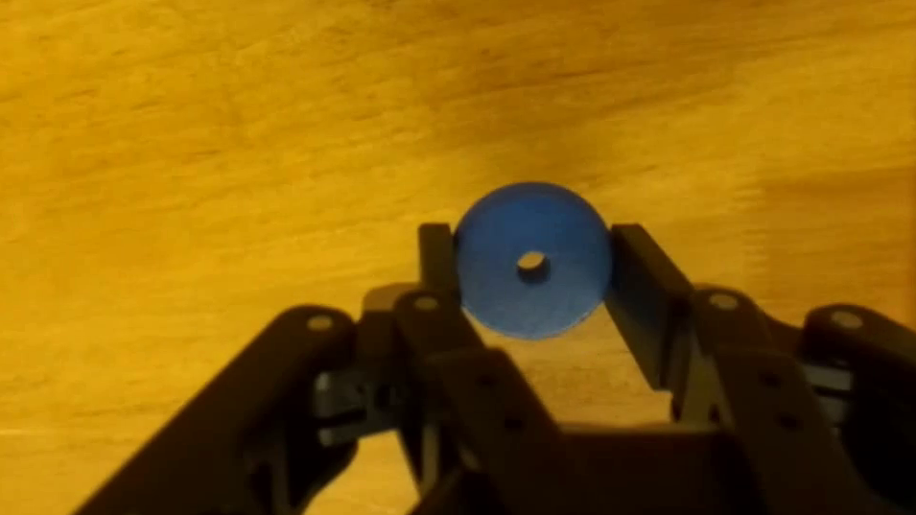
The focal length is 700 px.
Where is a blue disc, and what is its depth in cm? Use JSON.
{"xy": [529, 296], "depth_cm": 16.4}
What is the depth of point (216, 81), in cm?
19.7
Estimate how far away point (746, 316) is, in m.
0.123
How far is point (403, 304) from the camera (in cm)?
12.6
